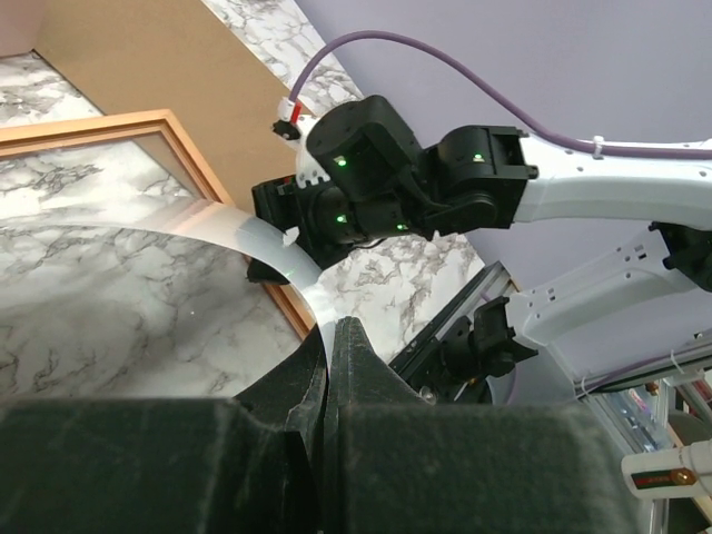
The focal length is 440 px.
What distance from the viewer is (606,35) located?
2.109ft

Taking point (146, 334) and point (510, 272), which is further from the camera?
point (510, 272)

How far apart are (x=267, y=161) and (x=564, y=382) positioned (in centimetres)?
68.4

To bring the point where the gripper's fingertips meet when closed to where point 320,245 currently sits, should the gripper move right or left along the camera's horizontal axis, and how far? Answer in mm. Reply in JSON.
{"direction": "left", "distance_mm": 30}

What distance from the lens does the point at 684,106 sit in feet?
2.052

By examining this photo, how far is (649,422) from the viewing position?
91.9cm

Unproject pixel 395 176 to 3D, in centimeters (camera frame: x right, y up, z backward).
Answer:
(2.8, 7.5, -33.9)

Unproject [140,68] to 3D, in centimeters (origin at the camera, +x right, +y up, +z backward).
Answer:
(-28.4, 26.5, -56.1)

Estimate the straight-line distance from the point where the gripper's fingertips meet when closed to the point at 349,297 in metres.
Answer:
0.459

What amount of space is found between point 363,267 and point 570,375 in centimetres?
50.9

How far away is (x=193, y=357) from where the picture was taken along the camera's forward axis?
17.37 inches

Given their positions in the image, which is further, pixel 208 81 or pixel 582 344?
pixel 582 344

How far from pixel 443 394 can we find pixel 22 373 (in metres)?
0.489

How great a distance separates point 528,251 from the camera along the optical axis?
2.779 feet

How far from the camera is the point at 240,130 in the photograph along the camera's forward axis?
0.621 meters

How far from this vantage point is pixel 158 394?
0.406 metres

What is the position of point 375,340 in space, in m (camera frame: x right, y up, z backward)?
(0.023, -0.094, -0.601)

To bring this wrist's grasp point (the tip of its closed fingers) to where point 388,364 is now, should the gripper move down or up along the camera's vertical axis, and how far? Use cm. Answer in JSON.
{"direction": "down", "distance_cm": 10.7}

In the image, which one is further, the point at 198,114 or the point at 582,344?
the point at 582,344

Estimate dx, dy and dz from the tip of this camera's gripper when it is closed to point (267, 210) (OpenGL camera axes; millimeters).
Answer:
(-79, 77, -260)

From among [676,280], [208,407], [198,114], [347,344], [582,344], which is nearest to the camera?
[208,407]

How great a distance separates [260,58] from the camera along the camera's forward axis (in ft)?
2.389

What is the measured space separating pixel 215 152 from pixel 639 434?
986 mm

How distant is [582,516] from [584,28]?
805 millimetres

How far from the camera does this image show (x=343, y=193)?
0.360 metres

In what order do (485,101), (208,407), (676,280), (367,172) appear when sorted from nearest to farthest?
(208,407)
(367,172)
(676,280)
(485,101)

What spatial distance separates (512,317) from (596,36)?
455 millimetres
